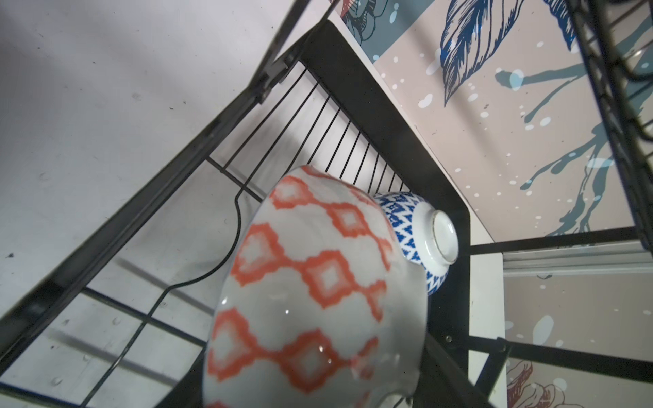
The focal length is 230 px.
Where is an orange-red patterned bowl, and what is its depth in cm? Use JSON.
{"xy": [311, 300], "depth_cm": 6.2}
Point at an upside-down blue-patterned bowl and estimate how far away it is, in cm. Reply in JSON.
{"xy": [416, 233], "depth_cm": 21.1}
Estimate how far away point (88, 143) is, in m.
0.140
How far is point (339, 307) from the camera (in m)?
0.064
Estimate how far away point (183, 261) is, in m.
0.149
